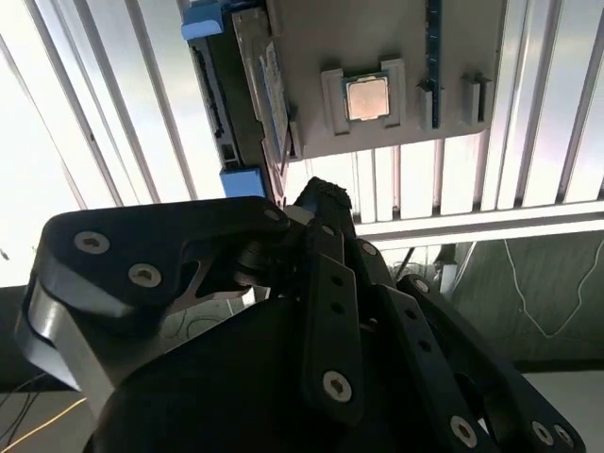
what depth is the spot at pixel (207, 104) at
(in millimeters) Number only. 176
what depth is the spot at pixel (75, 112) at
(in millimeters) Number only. 336
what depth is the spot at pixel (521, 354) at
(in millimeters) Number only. 1708
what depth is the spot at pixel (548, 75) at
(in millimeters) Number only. 307
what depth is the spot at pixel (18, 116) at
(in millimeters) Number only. 339
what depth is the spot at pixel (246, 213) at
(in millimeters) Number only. 107
